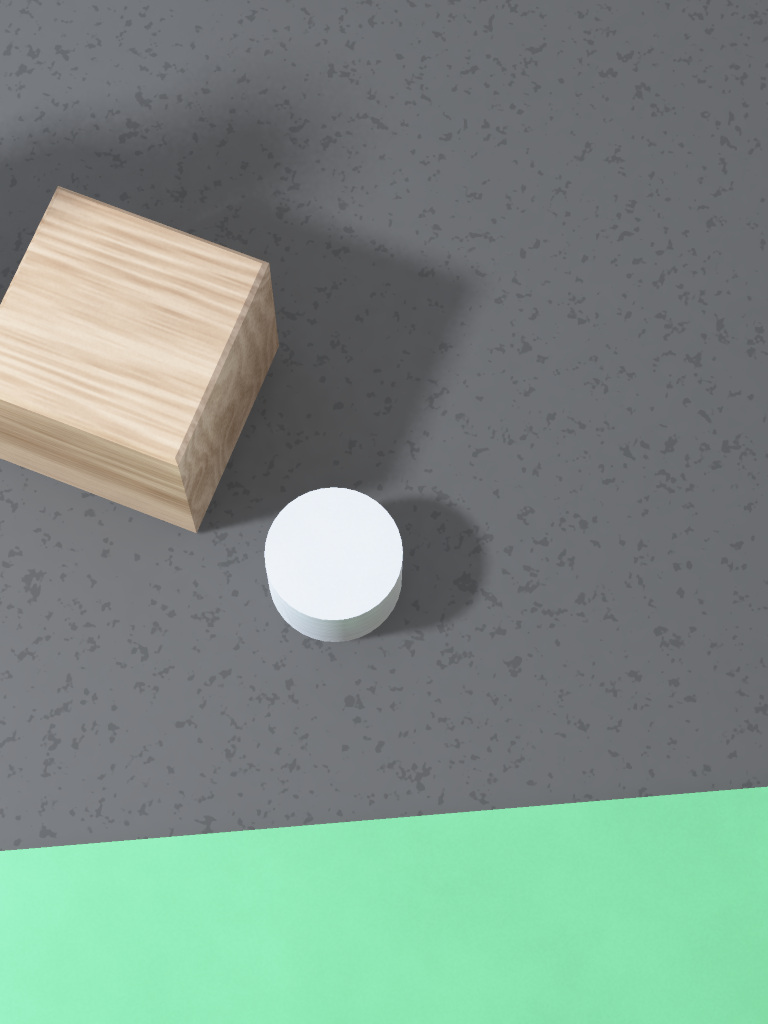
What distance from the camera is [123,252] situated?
56.0cm

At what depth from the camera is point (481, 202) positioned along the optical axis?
2.070ft

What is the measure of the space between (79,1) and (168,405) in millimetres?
168

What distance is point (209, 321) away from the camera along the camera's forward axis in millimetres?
554

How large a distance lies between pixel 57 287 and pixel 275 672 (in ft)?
0.393

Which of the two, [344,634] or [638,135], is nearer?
[344,634]

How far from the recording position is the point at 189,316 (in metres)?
0.555

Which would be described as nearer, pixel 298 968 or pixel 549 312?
pixel 298 968

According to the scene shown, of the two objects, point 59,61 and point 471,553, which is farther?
point 59,61

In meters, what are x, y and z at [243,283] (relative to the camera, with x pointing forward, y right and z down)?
(0.558, -0.036, -0.059)

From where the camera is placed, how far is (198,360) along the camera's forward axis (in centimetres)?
55.1

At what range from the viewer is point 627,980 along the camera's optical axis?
562 mm

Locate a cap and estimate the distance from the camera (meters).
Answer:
(334, 564), 0.573 meters

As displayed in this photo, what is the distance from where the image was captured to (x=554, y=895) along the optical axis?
56.8 cm

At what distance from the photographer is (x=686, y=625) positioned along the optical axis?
0.592 m

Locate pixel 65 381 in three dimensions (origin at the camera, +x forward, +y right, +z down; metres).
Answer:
(0.549, -0.081, -0.033)

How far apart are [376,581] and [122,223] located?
0.115 meters

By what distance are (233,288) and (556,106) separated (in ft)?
0.452
